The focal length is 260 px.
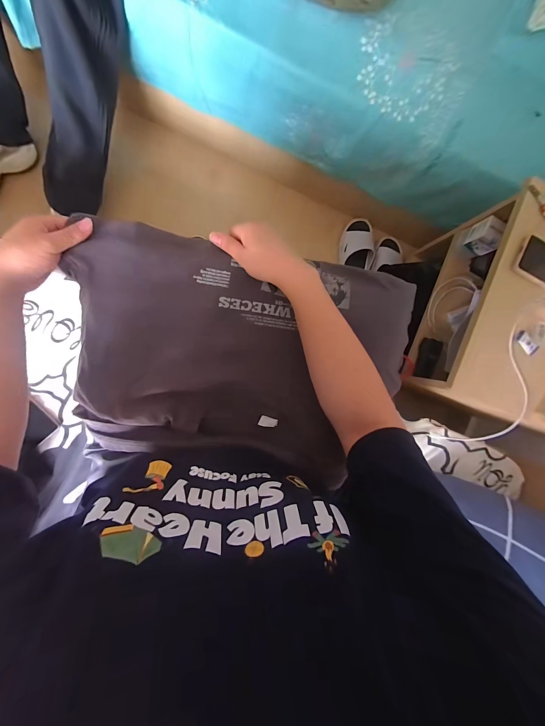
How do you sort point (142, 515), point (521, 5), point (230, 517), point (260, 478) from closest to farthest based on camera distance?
point (142, 515), point (230, 517), point (260, 478), point (521, 5)

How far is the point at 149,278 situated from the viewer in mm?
344

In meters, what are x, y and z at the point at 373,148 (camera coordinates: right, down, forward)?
(0.247, -0.523, 0.641)

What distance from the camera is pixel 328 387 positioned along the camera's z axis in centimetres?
34.6

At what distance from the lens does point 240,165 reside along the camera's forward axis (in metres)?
0.786

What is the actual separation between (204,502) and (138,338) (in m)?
0.222

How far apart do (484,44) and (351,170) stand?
317 mm

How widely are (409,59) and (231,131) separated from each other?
44.4cm

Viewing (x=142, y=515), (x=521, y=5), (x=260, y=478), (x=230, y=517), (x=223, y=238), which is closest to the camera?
(x=142, y=515)

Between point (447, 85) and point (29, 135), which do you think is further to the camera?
point (29, 135)

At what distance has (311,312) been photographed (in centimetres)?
33.8

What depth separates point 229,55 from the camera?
0.574 metres

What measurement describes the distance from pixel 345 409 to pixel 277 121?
0.771m

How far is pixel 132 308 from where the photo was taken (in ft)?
1.134

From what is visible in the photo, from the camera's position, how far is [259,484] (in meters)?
0.301

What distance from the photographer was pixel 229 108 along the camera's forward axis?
2.263 ft

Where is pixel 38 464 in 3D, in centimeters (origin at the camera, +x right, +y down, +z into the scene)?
(-46.5, 20.1, 52.3)

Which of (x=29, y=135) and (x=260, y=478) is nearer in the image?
(x=260, y=478)

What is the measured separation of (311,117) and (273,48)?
14.3 centimetres

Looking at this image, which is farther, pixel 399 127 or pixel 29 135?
pixel 29 135

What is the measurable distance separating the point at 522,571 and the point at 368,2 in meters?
1.123

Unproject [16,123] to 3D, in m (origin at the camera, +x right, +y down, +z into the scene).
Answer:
(-0.709, -0.663, 0.728)

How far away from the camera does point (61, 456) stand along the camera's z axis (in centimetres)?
52.5
